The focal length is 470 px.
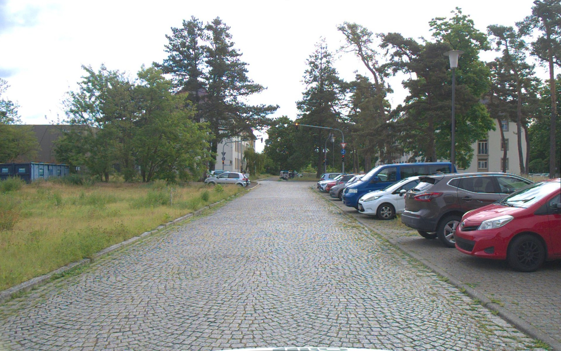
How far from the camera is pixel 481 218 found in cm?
823

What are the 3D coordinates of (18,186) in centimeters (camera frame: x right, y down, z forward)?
(-1633, 78, 2888)

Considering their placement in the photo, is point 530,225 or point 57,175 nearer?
point 530,225

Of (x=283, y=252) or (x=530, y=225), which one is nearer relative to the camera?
(x=530, y=225)

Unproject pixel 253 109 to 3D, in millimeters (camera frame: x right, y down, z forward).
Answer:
(-4252, -8180, 63893)

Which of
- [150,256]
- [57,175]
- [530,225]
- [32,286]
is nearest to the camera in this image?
[32,286]

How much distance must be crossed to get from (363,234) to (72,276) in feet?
25.1

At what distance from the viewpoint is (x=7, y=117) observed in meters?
66.6

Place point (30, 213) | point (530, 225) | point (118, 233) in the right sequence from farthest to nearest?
point (30, 213) > point (118, 233) > point (530, 225)

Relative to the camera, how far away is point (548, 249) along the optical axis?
782 centimetres

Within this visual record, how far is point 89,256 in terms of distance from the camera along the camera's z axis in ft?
28.5

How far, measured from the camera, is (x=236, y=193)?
32.2m

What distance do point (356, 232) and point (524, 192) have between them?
4.80 metres

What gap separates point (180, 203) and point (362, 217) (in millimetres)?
7467

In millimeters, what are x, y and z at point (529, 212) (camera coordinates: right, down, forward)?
(4034, 632, 7806)

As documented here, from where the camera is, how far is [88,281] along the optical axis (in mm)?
6878

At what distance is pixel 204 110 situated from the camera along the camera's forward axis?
192ft

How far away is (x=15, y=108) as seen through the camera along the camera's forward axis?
219 feet

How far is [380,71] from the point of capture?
42.6m

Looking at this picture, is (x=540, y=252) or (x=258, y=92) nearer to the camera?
(x=540, y=252)

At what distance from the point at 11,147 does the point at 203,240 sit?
223 ft

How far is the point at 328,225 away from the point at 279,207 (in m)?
6.71

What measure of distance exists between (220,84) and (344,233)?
4708cm
